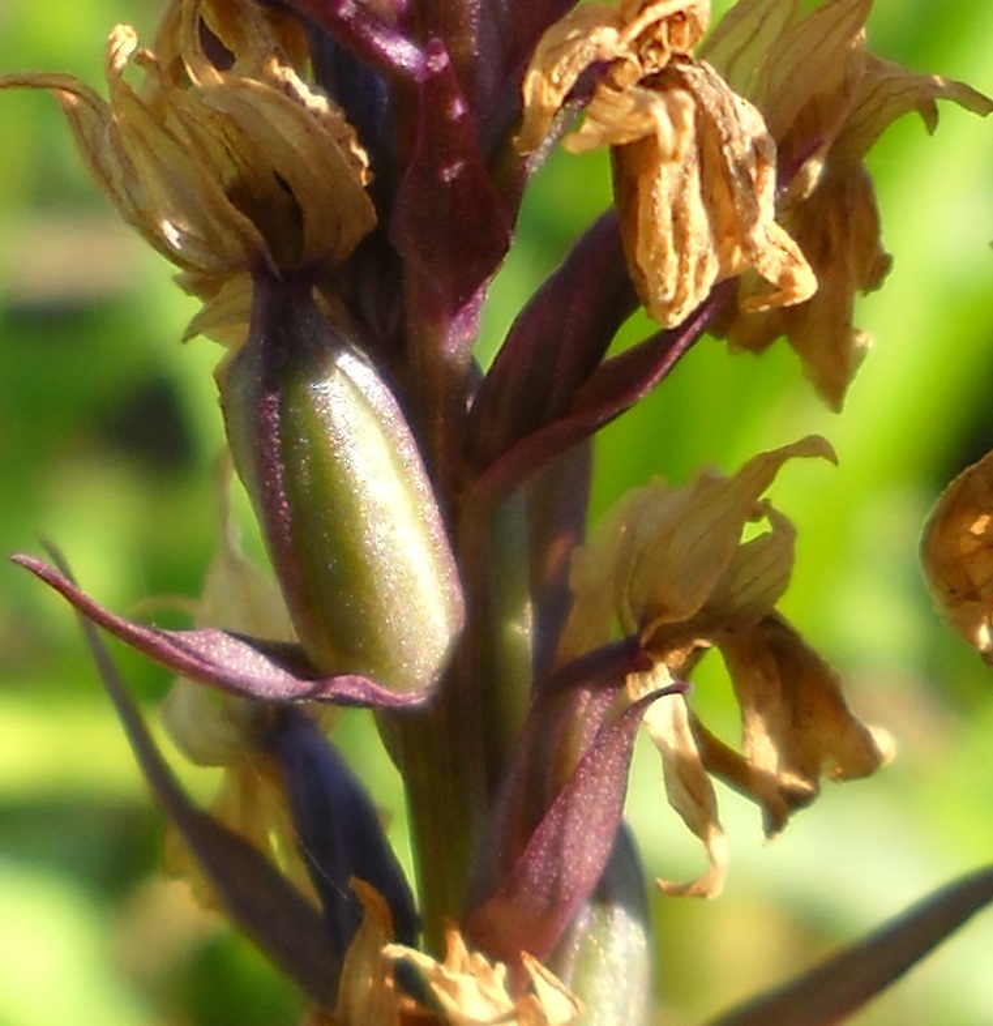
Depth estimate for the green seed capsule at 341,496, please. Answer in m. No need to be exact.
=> around 0.09 metres
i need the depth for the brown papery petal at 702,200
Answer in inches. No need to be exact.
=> around 4 inches
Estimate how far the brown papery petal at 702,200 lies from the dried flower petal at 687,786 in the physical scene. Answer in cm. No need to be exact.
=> around 2 centimetres
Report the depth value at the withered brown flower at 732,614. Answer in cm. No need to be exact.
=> around 10 centimetres
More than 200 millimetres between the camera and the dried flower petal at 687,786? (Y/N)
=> N
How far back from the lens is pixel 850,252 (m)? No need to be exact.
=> around 0.10 metres
